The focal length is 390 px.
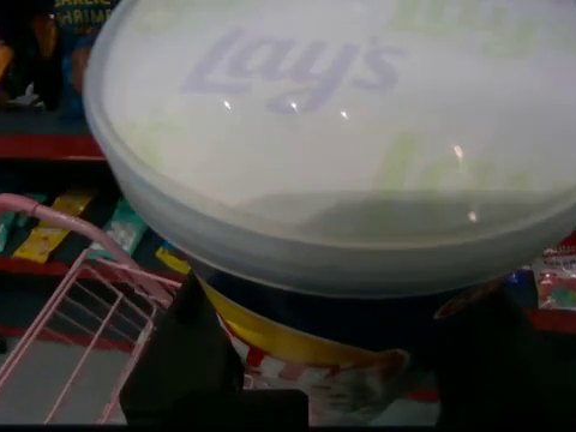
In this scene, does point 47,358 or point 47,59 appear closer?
point 47,59

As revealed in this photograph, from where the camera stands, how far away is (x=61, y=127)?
2.351 feet

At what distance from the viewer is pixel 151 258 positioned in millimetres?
983

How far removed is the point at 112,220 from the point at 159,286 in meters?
0.45

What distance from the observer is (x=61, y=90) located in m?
0.77

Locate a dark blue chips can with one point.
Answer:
(363, 132)

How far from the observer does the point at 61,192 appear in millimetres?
1183

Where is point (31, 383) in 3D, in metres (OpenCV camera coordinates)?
(-0.887, 0.581, 1.365)

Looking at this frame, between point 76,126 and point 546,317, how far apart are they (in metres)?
0.97

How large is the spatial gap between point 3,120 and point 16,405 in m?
1.06

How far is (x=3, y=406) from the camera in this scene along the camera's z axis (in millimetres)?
1333

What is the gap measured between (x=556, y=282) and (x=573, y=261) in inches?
2.37

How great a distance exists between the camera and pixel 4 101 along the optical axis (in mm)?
758

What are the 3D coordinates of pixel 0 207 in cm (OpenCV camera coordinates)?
(-46.0, -1.4, 63.7)

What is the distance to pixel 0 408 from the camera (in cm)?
132.9

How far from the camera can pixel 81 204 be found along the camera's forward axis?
1.14 meters

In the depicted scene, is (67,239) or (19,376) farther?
(19,376)
